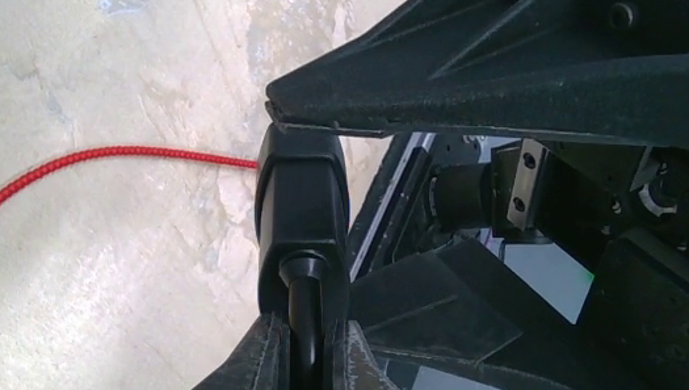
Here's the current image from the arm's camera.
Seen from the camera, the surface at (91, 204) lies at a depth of 0.317 m.
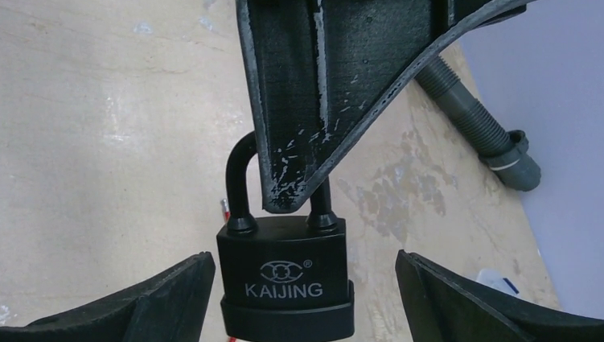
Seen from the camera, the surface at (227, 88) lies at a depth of 0.388 m.
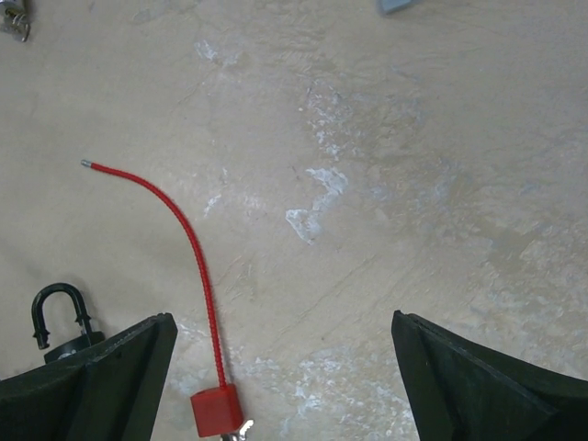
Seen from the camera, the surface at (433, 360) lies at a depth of 0.106 m.
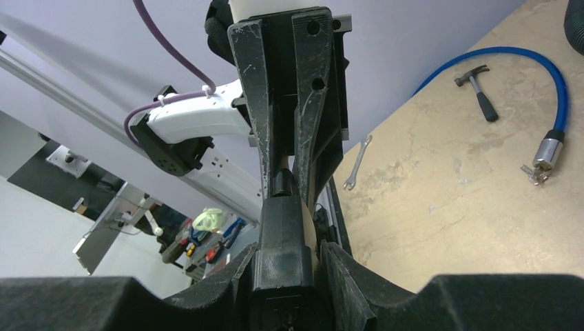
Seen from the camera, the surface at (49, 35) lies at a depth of 0.723 m.
